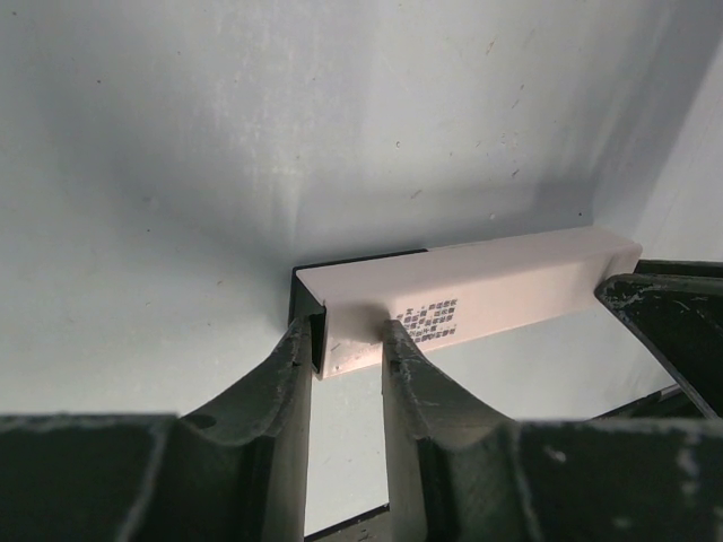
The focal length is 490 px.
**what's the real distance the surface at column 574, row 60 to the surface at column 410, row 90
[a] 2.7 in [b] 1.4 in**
[a] 2.7 in

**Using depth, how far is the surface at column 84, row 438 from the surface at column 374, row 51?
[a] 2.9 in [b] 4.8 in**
[b] 4.8 in

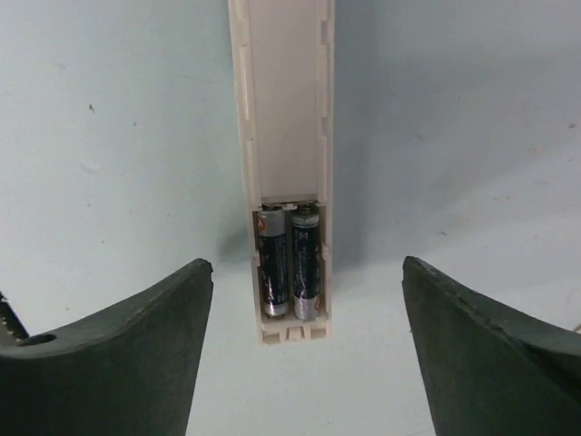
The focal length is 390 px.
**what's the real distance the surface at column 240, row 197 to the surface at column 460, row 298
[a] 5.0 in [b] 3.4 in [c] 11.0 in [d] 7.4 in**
[b] 3.4 in

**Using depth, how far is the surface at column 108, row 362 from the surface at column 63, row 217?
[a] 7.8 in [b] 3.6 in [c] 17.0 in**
[b] 3.6 in

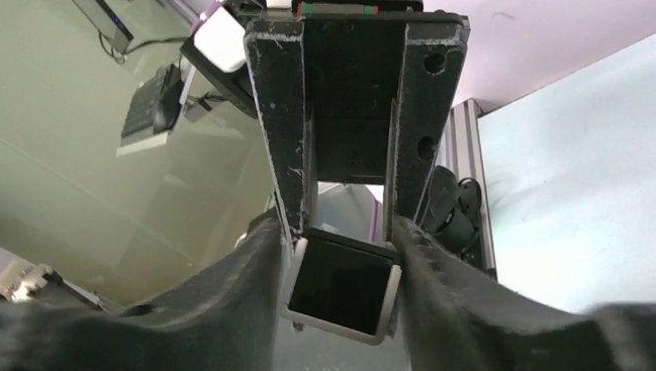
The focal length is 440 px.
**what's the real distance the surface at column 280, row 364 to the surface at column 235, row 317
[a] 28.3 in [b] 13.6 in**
[a] 28.3 in

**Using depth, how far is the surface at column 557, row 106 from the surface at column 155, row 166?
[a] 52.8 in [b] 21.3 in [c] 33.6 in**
[a] 52.8 in

